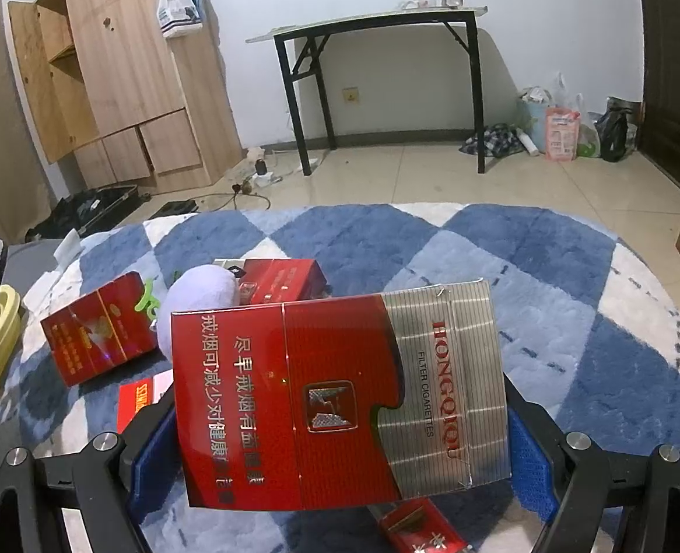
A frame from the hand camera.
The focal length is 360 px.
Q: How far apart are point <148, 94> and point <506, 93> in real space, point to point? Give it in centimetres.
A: 192.8 centimetres
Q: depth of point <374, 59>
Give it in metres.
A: 1.696 metres
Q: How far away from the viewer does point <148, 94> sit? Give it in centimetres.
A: 165.1 centimetres
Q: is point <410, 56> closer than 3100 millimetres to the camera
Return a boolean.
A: true
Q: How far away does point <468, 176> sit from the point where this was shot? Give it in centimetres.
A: 152.5 centimetres
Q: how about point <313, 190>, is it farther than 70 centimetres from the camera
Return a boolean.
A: true
